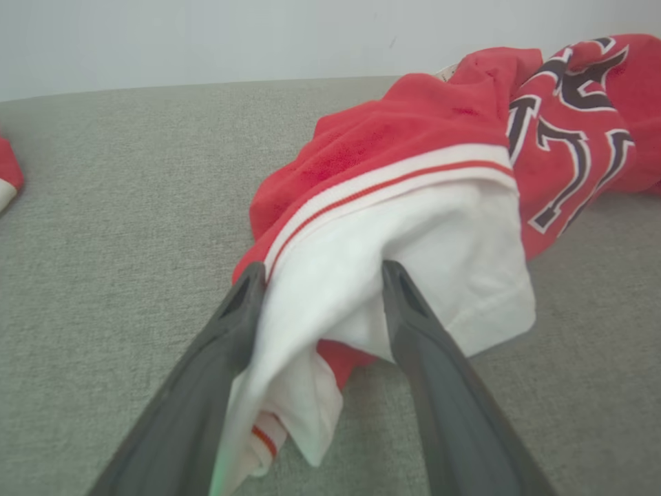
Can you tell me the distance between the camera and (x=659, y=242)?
0.194 meters

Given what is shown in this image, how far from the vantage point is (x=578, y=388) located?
0.136m

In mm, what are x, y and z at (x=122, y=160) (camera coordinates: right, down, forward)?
(-139, -58, 217)

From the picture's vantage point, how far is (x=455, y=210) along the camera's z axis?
111 millimetres

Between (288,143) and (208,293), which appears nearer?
(208,293)

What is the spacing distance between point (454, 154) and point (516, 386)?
0.096 metres

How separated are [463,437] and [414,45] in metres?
0.605

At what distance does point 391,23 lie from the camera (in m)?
0.511

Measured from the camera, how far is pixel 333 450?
0.114 metres

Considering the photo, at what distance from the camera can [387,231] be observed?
0.353 ft

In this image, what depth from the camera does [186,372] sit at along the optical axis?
6.8 centimetres

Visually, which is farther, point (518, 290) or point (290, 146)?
point (290, 146)

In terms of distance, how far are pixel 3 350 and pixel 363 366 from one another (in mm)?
150

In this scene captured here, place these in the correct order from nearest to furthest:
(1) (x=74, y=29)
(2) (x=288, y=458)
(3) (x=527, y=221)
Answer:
(2) (x=288, y=458), (3) (x=527, y=221), (1) (x=74, y=29)

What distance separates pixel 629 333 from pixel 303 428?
0.158m

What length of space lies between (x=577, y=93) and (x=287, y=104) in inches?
8.12

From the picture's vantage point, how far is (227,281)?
0.507 feet

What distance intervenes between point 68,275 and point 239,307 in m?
0.120

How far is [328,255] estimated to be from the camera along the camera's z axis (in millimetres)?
107

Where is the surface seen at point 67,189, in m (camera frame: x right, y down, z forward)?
(-0.161, -0.036, 0.194)

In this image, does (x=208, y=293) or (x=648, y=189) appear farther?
(x=648, y=189)

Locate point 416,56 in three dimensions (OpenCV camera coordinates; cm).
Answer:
(13.8, -30.8, 54.9)

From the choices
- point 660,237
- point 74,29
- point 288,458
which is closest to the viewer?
point 288,458
